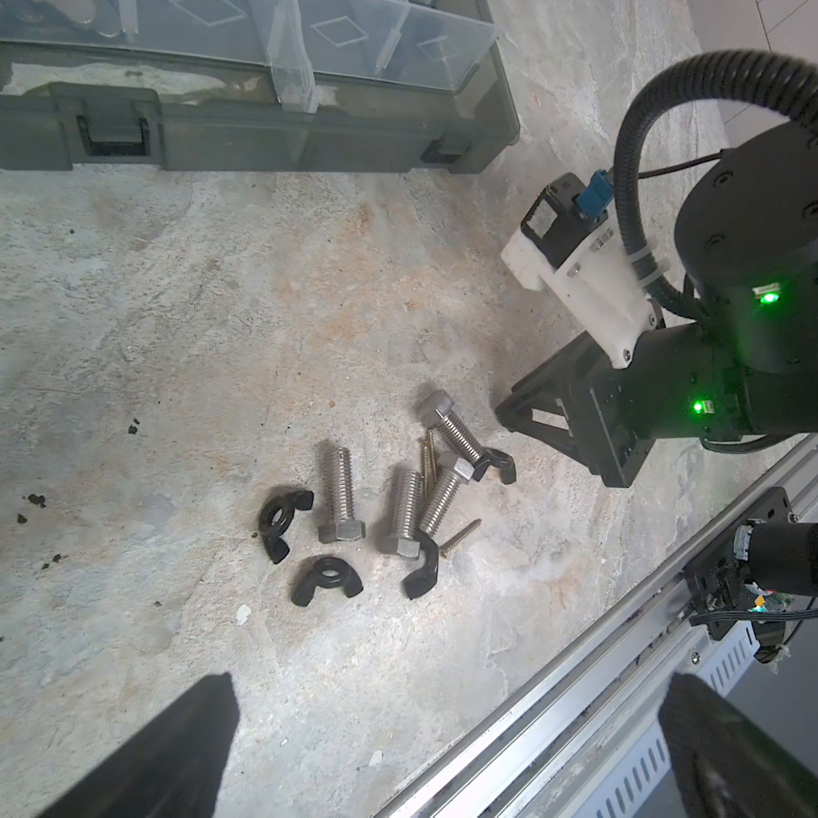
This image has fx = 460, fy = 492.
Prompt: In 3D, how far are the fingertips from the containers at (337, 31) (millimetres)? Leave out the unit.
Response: 336

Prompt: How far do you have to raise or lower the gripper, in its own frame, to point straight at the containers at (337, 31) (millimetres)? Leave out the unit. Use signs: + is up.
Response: 168

